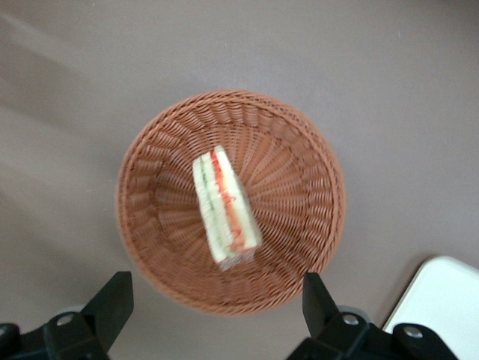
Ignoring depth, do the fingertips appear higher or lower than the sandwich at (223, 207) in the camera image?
lower
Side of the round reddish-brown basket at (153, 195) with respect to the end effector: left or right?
left
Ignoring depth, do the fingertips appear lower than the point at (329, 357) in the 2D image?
no
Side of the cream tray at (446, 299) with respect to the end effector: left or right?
right
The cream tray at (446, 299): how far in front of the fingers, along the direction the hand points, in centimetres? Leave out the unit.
25.0
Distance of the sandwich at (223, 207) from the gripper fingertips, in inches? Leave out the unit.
6.3
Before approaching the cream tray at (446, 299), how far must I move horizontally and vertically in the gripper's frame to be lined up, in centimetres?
right by 32.6, down by 16.7
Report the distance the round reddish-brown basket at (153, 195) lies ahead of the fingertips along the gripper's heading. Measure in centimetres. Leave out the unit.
24.8
